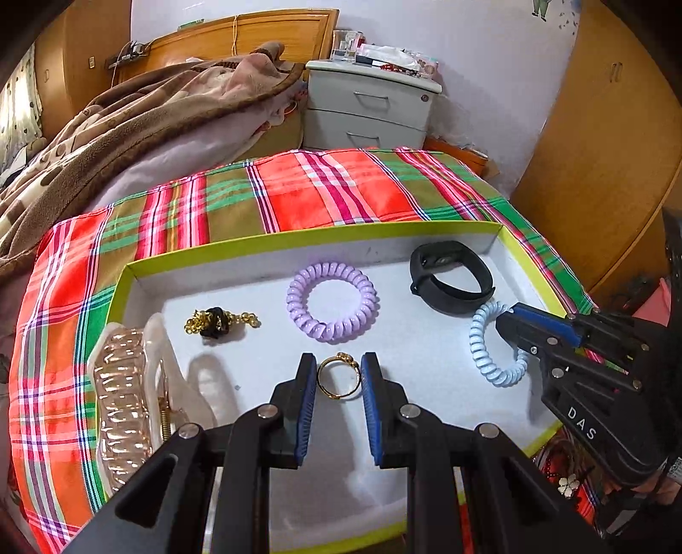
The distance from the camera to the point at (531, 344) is 0.125 m.
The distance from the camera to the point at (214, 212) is 0.186 m.
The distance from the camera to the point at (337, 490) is 0.095 m.
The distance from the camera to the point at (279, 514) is 0.084 m.
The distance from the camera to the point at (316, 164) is 0.237 m.
